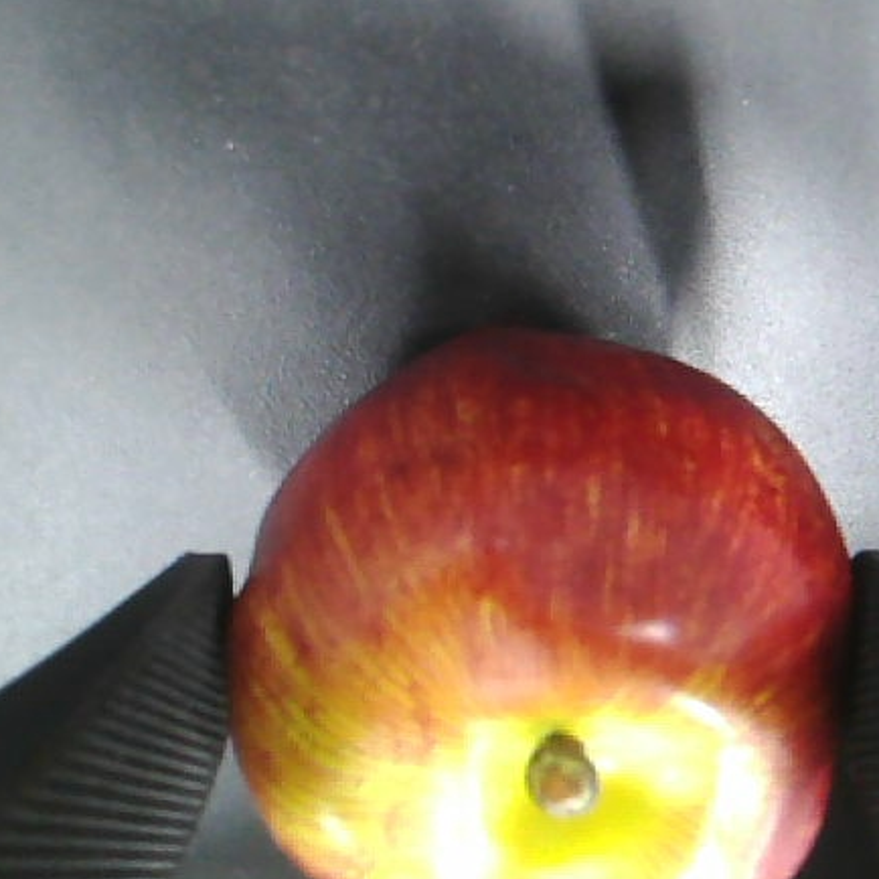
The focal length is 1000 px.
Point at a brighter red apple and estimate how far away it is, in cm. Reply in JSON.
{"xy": [537, 622], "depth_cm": 9.3}
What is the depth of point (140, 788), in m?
0.07
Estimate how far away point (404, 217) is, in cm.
14.6
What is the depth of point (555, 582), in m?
0.09
